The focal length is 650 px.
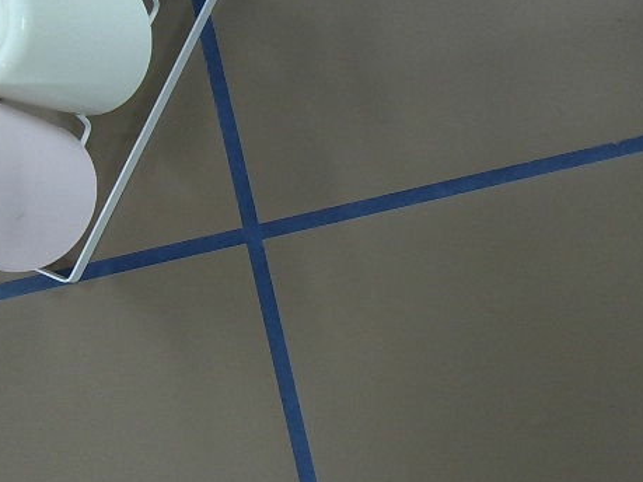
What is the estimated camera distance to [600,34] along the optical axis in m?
0.413

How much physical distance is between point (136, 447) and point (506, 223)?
260 millimetres

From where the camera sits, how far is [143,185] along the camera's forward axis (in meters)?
0.399

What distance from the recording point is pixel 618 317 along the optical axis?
39.9 centimetres

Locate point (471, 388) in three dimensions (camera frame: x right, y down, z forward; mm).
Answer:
(90, 89, 393)

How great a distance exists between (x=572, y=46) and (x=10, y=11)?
0.325m

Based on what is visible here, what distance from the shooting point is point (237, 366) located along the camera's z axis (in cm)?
39.1

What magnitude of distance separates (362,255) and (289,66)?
0.416ft

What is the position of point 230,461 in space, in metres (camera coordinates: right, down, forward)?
(-0.054, 0.130, 0.386)

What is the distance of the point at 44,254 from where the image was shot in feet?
0.973

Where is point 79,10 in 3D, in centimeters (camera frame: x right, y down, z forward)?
(-10.1, -9.6, 26.9)

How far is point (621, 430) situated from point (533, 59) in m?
0.233

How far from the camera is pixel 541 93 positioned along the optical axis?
0.409 meters

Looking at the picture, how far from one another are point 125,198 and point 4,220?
0.136 m

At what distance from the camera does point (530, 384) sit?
1.293 ft

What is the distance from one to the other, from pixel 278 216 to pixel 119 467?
175 mm

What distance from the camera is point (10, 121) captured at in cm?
26.4

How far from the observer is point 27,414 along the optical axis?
0.386 meters
